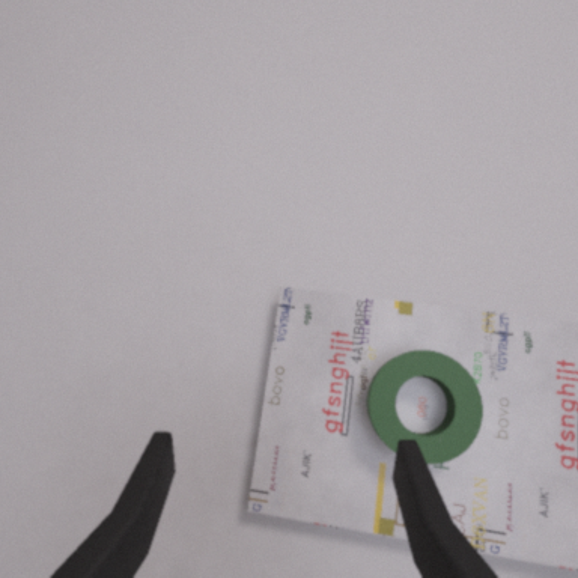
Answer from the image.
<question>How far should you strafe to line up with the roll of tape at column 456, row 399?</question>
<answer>0.091 m to the right</answer>
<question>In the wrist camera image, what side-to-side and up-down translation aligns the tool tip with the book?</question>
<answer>0.127 m to the right, 0.095 m down</answer>
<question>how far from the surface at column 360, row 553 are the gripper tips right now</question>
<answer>0.176 m</answer>
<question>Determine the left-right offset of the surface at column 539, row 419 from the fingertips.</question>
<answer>0.143 m to the right</answer>
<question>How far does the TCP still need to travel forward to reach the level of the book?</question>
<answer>0.098 m</answer>
